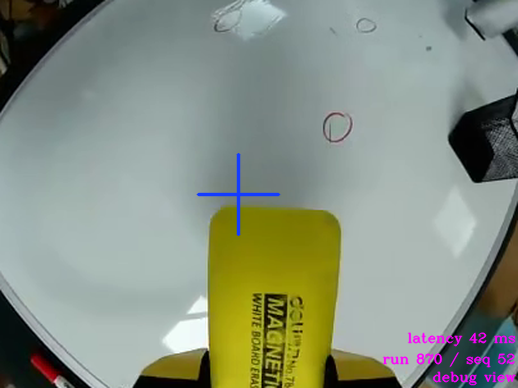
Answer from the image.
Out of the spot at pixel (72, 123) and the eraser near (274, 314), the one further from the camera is the spot at pixel (72, 123).
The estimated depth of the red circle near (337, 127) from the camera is 24.0 cm.
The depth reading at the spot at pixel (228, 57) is 23.6 cm.
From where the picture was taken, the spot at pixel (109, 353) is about 19.2 cm away.
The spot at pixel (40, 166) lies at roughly 20.5 cm from the camera.
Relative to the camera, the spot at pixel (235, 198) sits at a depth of 22.2 cm.
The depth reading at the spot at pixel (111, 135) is 21.6 cm.
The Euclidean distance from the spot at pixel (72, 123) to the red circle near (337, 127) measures 25.5 cm.
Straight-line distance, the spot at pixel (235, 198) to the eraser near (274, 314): 14.5 cm.
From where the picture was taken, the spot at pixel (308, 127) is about 23.6 cm away.
